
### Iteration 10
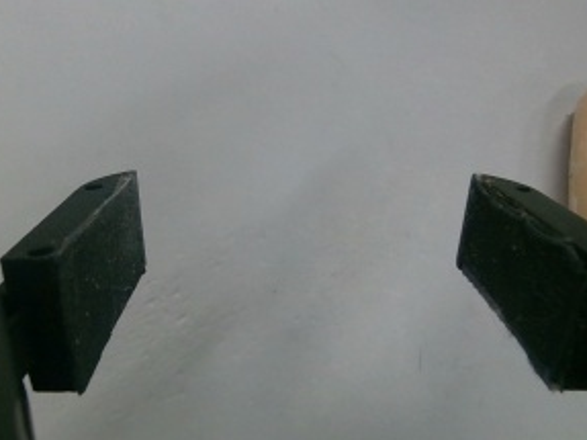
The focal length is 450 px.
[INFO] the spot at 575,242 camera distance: 7.6 centimetres.
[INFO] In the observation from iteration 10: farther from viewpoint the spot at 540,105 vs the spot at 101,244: The spot at 540,105.
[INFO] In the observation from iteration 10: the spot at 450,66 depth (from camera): 21.2 centimetres.

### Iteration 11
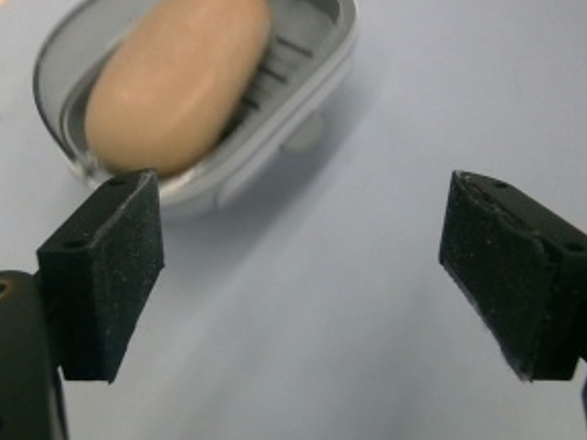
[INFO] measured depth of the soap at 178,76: 15.1 centimetres.
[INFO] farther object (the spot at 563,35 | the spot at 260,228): The spot at 563,35.
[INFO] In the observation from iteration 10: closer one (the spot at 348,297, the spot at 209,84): The spot at 348,297.
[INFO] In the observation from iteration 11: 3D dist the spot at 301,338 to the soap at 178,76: 11.3 centimetres.
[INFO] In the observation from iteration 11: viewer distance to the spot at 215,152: 15.4 centimetres.
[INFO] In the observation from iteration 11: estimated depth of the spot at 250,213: 19.9 centimetres.
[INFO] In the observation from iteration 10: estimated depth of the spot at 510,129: 20.2 centimetres.
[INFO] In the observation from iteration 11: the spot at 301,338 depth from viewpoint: 18.5 centimetres.
